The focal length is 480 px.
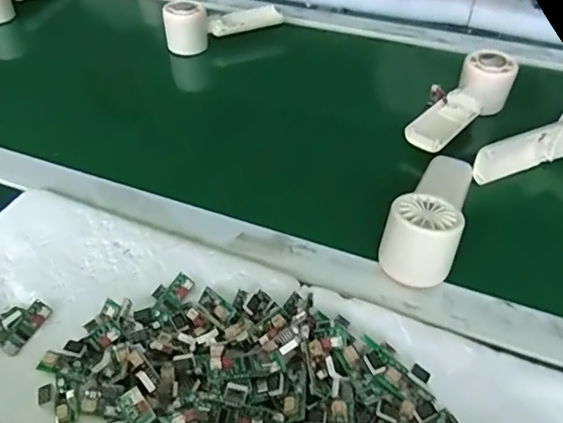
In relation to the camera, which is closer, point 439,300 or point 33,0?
point 439,300

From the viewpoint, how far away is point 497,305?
36.3cm

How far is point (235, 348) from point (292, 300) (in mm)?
53

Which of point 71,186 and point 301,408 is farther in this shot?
point 71,186

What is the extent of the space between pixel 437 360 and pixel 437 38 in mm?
508

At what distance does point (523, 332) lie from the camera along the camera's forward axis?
34.6 centimetres

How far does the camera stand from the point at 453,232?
34.5 cm

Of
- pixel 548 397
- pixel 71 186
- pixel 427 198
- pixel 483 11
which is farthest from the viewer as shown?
pixel 483 11

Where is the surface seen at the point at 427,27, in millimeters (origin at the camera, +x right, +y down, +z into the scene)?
(211, -264, 686)

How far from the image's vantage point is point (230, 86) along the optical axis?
28.49 inches

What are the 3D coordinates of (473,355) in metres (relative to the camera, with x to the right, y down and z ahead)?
(0.132, 0.099, 0.328)

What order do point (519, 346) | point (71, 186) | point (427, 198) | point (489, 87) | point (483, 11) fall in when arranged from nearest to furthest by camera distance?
1. point (519, 346)
2. point (427, 198)
3. point (71, 186)
4. point (489, 87)
5. point (483, 11)

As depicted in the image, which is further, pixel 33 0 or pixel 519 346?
pixel 33 0

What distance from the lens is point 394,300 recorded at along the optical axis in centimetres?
37.1

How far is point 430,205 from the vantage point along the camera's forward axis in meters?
0.372

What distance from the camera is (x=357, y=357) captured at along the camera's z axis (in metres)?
0.305

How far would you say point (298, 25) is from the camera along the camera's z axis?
0.680m

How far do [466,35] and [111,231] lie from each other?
555mm

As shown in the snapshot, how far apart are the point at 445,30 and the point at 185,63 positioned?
373 millimetres

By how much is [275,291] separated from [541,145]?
308 millimetres

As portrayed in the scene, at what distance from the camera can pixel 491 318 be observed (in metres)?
0.357

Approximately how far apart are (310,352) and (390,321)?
7.4 cm

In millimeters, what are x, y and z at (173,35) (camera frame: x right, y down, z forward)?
(-143, -234, 633)
